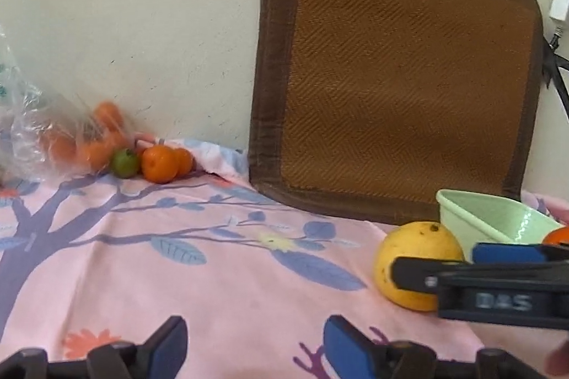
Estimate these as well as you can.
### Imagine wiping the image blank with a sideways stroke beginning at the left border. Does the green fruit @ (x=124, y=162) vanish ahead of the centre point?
yes

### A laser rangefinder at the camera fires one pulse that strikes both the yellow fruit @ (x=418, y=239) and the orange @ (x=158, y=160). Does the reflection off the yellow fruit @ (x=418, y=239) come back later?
no

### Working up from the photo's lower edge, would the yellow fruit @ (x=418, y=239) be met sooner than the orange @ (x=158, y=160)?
yes

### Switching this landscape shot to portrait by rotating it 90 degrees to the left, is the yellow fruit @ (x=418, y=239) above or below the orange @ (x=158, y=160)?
above

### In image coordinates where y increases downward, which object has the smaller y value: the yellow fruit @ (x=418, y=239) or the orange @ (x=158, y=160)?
the orange

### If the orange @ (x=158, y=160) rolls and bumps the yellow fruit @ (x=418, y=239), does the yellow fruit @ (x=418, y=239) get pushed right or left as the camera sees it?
right

